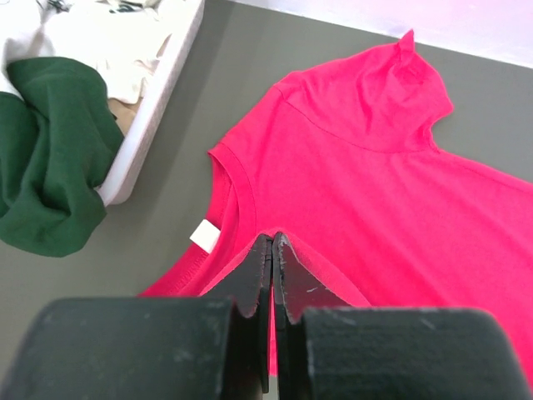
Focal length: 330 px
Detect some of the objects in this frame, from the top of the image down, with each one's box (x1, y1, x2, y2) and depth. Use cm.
- white plastic bin: [97, 0, 204, 206], 26.0 cm
- white cloth: [43, 0, 183, 104], 32.8 cm
- dark green cloth: [0, 58, 123, 257], 23.1 cm

